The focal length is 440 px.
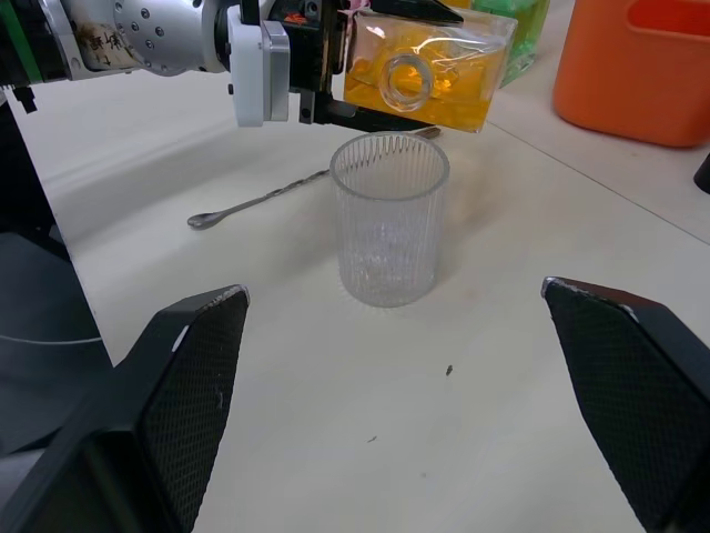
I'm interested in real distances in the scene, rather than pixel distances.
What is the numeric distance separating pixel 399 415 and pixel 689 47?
36.1 cm

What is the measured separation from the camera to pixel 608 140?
41.5 centimetres

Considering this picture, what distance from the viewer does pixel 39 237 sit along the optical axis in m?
0.882

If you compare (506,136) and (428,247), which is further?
(506,136)

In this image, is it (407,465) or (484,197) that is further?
(484,197)

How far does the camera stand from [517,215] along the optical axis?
0.346 m

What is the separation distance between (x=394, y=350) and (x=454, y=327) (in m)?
0.043

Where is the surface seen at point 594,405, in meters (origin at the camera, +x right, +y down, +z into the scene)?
(0.046, 0.028, 0.083)

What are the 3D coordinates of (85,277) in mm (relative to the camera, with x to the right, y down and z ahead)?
(-193, 10, 307)

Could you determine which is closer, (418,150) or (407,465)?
(407,465)

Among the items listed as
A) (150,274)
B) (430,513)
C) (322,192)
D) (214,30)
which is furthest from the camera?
(322,192)

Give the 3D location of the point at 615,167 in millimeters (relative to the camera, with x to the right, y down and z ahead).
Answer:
(233, -86, 387)

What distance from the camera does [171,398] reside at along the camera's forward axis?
0.208 feet

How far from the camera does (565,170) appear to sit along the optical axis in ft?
1.263

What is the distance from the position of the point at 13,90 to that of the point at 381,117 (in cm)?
24.2

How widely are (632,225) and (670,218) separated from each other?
34 mm

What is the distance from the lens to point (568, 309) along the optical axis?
9.3 cm

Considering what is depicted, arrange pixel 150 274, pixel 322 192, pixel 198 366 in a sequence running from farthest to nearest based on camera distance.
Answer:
pixel 322 192 > pixel 150 274 > pixel 198 366

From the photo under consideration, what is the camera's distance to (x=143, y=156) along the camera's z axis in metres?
0.409

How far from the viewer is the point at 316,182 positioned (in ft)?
1.240

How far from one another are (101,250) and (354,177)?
20.3 centimetres

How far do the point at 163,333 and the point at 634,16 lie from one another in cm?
43.2

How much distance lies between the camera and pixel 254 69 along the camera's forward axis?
206mm
